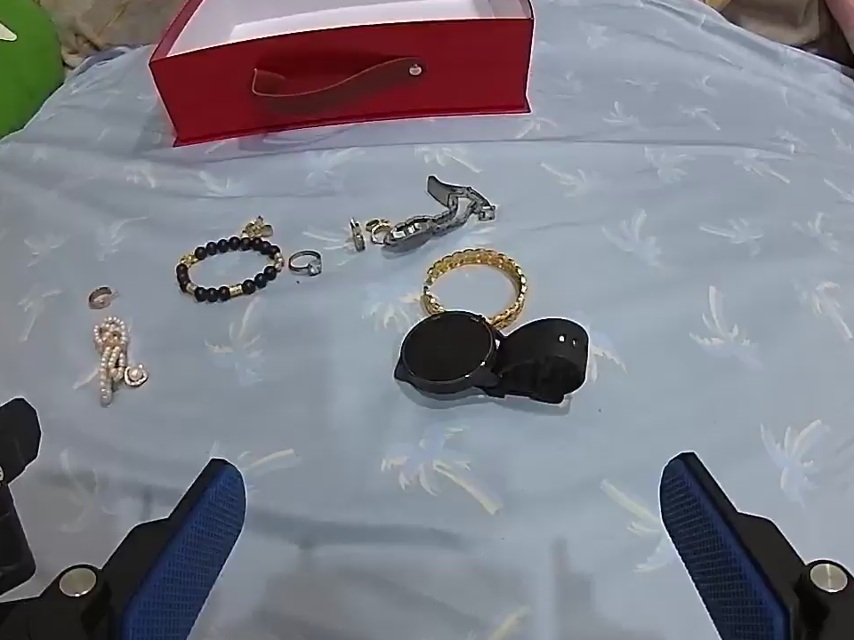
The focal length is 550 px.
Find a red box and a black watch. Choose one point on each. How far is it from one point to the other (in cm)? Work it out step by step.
Red box: pixel (389, 26), depth ≈ 38.4 cm
Black watch: pixel (448, 350), depth ≈ 25.9 cm
Difference across the image ≈ 24.5 cm
Depth difference = 38.4 − 25.9 = 12.5 cm
Straight-line distance = √(difference across the image² + depth difference²) = √(24.5² + 12.5²) = 27.5 cm
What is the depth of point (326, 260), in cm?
32.9
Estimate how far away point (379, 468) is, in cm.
23.4
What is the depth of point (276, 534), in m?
0.211
